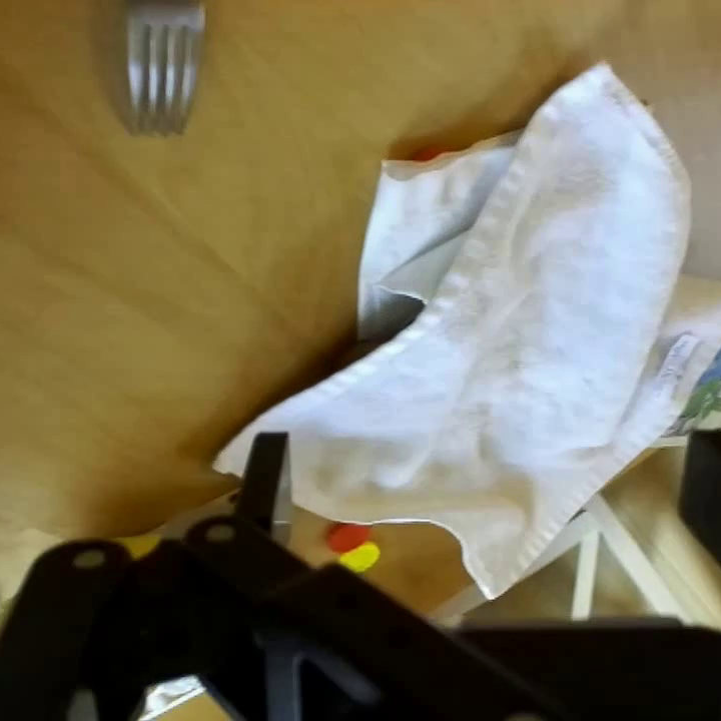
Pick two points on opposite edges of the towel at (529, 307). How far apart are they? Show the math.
Real span: about 29.3 cm
Endpoints: (391, 521), (652, 120)
Span in the image = sqrt((652 - 391)^2 + (521 - 120)^2) = 478 px
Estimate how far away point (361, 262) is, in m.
0.39
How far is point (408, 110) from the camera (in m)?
0.34
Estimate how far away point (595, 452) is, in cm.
52.1
